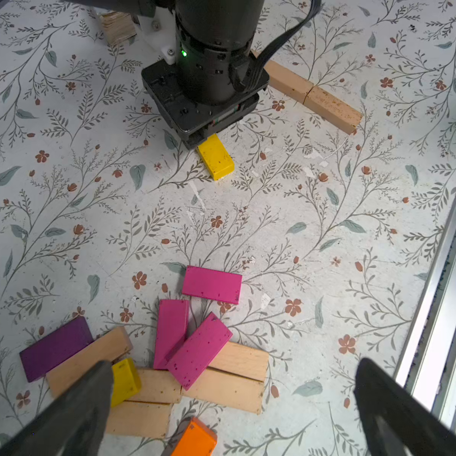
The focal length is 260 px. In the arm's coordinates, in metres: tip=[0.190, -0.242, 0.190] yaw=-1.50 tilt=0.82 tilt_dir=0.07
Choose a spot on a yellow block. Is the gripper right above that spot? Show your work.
Yellow block: at (215, 156)
Spot straight below the gripper: (231, 344)
Error right in the picture ≈ -0.019 m
Error up in the picture ≈ 0.195 m
Picture right, in the arm's axes = (cos(yaw), sin(yaw)) = (cos(-1.50), sin(-1.50)) = (0.071, -0.997)
Picture up, in the arm's axes = (-sin(yaw), cos(yaw)) = (0.997, 0.071)
Move = error right · picture right + error up · picture up = -0.019 · (0.071, -0.997) + 0.195 · (0.997, 0.071) = (0.193, 0.033) m
New position = tip + move = (0.190, -0.242) + (0.193, 0.033) = (0.383, -0.209) m
Distance to move = √(0.193² + 0.033²) = 0.196 m
Lined up (within 0.02 m)? 0.196 ≥ 0.02, so no
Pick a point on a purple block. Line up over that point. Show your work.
Purple block: at (54, 347)
Spot straight below the gripper: (231, 344)
Error right in the picture ≈ -0.170 m
Error up in the picture ≈ -0.002 m
Picture right, in the arm's axes = (cos(yaw), sin(yaw)) = (cos(-1.50), sin(-1.50)) = (0.071, -0.997)
Picture up, in the arm's axes = (-sin(yaw), cos(yaw)) = (0.997, 0.071)
Move = error right · picture right + error up · picture up = -0.170 · (0.071, -0.997) + (-0.002) · (0.997, 0.071) = (-0.014, 0.169) m
New position = tip + move = (0.190, -0.242) + (-0.014, 0.169) = (0.176, -0.073) m
Distance to move = √((-0.014)² + 0.169²) = 0.170 m
Lined up before moving (within 0.02 m)? 0.170 ≥ 0.02, so no
